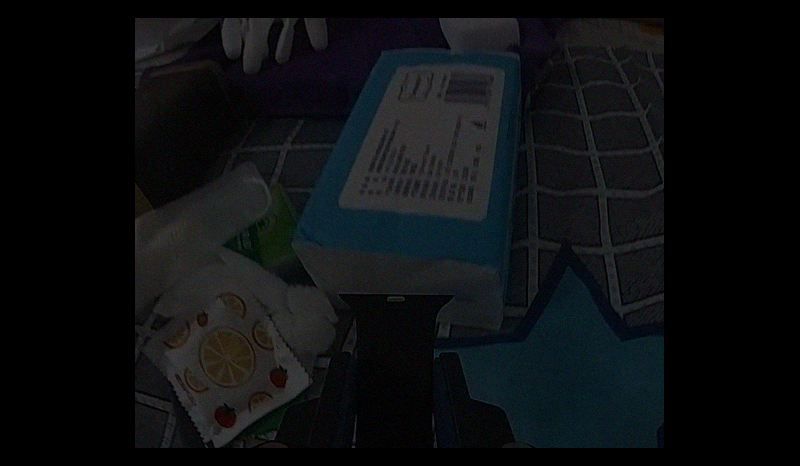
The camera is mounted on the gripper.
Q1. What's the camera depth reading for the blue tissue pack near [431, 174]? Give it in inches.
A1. 8.0 inches.

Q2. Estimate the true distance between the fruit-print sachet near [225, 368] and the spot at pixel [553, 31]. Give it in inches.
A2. 14.1 inches.

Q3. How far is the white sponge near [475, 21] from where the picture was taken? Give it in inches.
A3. 12.5 inches.

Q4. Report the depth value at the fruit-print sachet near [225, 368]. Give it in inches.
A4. 7.7 inches.

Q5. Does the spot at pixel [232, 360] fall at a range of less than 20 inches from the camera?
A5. Yes.

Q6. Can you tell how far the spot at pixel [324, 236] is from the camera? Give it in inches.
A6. 7.6 inches.

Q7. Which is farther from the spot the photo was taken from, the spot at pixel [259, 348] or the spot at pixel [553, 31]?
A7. The spot at pixel [553, 31].

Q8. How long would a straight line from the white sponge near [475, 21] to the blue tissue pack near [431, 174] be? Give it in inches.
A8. 7.2 inches.

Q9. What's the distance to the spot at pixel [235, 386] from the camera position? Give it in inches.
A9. 7.6 inches.

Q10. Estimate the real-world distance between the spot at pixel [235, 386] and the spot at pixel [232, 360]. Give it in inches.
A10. 0.5 inches.

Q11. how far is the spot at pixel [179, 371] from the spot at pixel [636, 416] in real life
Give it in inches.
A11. 8.2 inches.

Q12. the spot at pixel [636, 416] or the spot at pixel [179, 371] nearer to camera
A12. The spot at pixel [636, 416].

